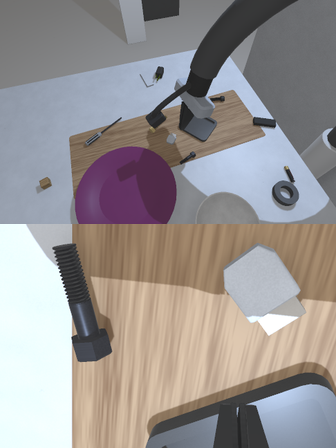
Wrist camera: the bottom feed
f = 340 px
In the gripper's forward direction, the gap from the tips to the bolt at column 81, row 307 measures 0.05 metres.
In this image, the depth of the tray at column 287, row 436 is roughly 0.17 metres.
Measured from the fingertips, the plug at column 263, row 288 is 0.05 metres away.
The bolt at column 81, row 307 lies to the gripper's left.
